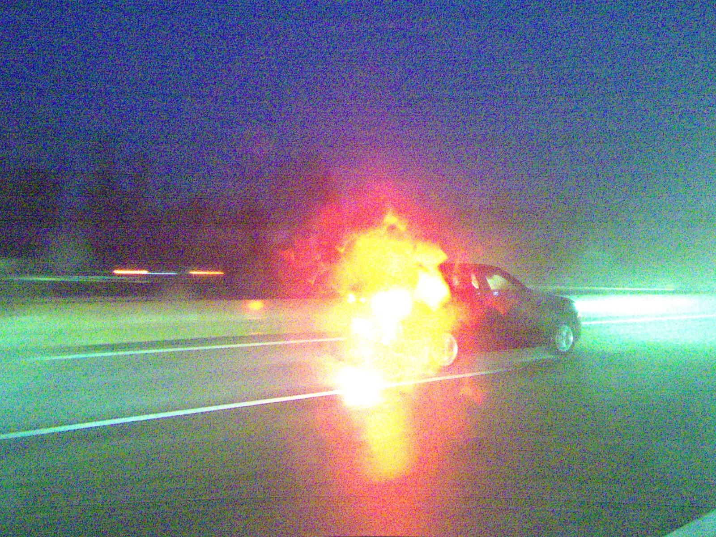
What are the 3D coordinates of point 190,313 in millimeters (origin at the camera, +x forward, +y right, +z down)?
(9754, -3630, 941)

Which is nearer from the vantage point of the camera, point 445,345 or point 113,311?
point 445,345

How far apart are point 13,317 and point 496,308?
8.64 m

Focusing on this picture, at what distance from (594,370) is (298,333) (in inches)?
179

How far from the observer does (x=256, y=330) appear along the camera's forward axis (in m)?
5.42

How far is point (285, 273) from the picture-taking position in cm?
556

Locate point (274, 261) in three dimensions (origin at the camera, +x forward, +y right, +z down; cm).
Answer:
(565, -106, -9)

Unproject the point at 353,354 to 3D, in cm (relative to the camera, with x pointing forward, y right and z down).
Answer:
(582, -5, 109)

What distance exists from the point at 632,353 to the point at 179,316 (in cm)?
915

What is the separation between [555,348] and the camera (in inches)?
329

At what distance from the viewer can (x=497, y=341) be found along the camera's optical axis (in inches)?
285

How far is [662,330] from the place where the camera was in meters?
11.1

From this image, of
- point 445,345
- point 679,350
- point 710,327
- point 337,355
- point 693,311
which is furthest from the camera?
point 693,311

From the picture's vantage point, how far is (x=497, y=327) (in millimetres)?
7257

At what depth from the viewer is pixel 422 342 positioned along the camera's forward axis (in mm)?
6437

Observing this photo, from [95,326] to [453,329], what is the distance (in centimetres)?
695

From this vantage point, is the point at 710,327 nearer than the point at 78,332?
No

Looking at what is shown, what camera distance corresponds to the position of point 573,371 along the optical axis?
6570mm

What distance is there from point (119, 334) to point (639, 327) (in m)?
13.1

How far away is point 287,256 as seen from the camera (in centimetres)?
565

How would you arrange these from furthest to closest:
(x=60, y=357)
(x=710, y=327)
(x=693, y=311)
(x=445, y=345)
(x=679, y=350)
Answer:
(x=693, y=311) → (x=710, y=327) → (x=679, y=350) → (x=60, y=357) → (x=445, y=345)

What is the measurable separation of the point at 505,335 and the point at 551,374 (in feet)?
3.65
